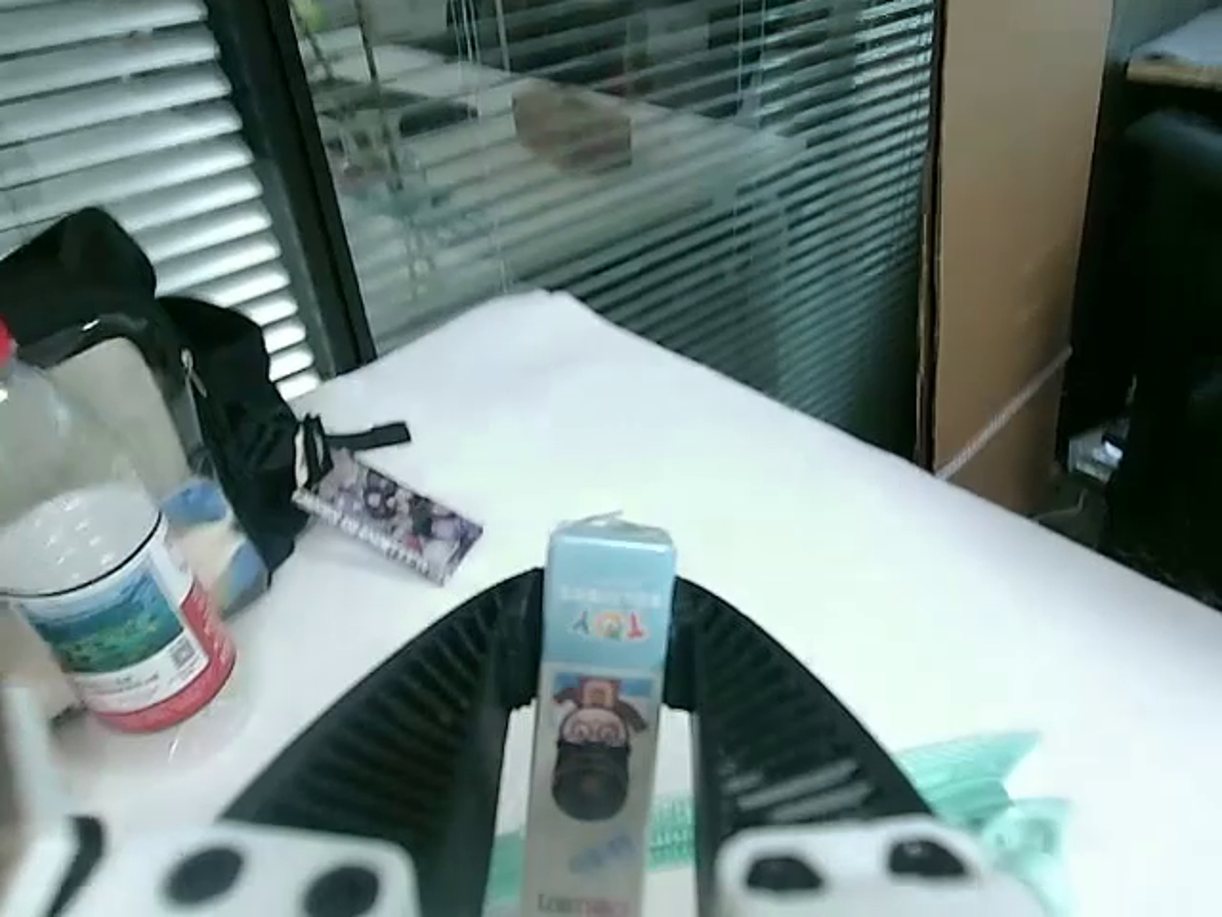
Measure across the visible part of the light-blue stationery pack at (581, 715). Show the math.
Physical size ≈ 1.8 cm
Endpoints: (535, 712), (657, 722)
Apparent size = √((657 − 535)² + (722 − 712)²) = 122 px
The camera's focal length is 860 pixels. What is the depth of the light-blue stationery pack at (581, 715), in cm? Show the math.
Depth = focal length × physical size / apparent size = 860 × 1.8 / 122 = 12.7 cm
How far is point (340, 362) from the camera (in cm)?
67.5
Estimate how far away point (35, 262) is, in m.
0.38
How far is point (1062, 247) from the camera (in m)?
1.23
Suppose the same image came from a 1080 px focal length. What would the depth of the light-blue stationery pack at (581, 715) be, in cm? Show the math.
Depth = focal length × physical size / apparent size = 1080 × 1.8 / 122 = 15.9 cm
